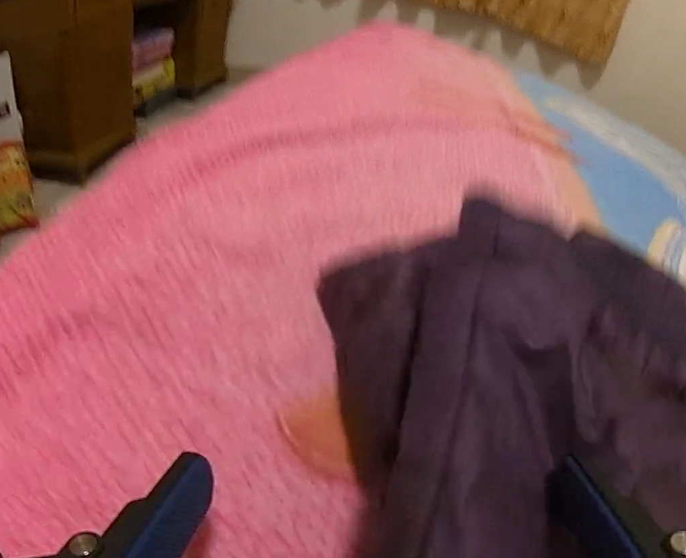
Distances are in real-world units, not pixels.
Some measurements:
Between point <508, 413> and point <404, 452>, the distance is 3.8 cm.
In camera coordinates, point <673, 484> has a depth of 10.4 cm.
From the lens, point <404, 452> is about 10.8 cm away.
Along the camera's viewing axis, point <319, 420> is 13.3 cm out.
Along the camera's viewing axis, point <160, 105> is 153.6 cm out.
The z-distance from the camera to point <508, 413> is 11.9 cm.
